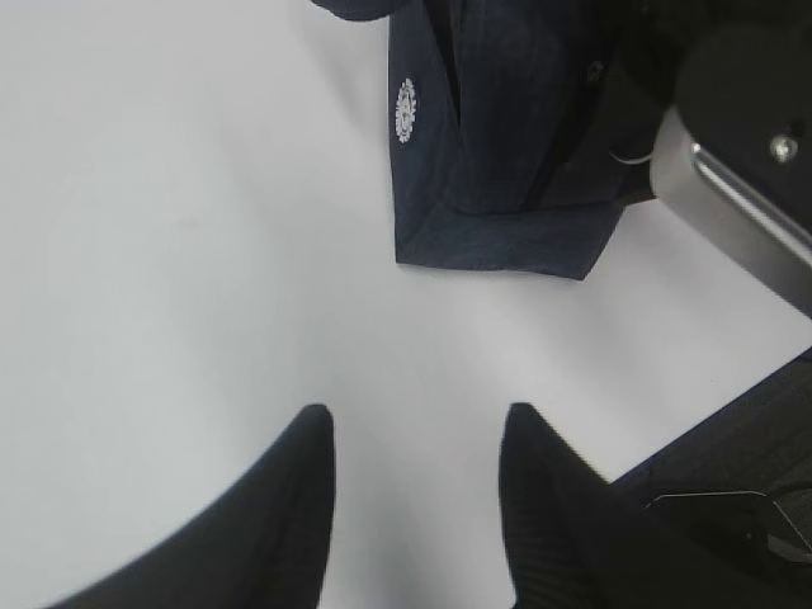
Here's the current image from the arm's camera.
The gripper's remaining advance to be level with the small round white logo at 407,98 is 26.5 cm.
The lateral offset of the small round white logo at 407,98 from the gripper fingertips is 0.3 cm to the left.
